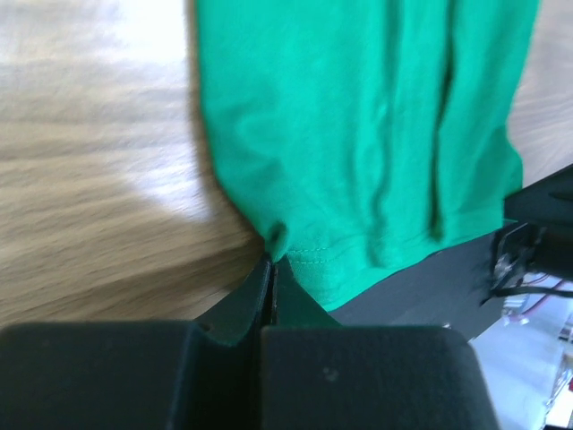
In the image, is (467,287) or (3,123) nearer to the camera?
(3,123)

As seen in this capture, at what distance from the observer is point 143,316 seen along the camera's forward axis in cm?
13.6

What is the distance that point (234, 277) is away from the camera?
0.158m

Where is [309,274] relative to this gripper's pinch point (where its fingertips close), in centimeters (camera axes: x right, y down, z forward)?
(1.7, 0.9, 2.9)

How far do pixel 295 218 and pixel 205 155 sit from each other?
5.1 cm

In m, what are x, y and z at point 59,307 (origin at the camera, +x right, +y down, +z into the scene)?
(-0.077, 0.030, 0.116)

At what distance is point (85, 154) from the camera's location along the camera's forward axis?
0.361 feet

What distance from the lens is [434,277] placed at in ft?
0.908

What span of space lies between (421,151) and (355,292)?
0.328 feet

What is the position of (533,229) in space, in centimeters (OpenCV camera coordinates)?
(26.1, 1.1, 37.0)

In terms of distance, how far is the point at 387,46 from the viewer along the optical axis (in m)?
0.184

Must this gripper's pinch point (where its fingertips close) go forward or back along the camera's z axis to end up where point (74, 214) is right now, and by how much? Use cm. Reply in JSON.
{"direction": "back", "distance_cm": 3.7}

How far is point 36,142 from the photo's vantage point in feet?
0.333

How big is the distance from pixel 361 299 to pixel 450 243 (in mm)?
94

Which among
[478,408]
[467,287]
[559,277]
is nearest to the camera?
[478,408]

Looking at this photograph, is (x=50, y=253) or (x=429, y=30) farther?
(x=429, y=30)

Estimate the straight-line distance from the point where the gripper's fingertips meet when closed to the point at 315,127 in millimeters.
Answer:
69

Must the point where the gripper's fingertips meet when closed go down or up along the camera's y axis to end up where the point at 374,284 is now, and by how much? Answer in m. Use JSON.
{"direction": "down", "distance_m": 0.024}

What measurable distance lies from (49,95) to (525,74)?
1.116 ft

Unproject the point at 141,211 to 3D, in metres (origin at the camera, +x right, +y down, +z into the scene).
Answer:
(-0.053, -0.003, 0.125)

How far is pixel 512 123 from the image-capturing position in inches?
11.75

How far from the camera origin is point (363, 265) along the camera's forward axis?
0.686 ft

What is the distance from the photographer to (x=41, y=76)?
99 mm

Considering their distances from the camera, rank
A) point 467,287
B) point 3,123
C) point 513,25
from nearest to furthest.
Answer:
point 3,123, point 513,25, point 467,287

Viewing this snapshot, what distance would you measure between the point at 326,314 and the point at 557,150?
43.1cm

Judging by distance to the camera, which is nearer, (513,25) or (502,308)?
(513,25)

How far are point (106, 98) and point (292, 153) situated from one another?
0.262 ft
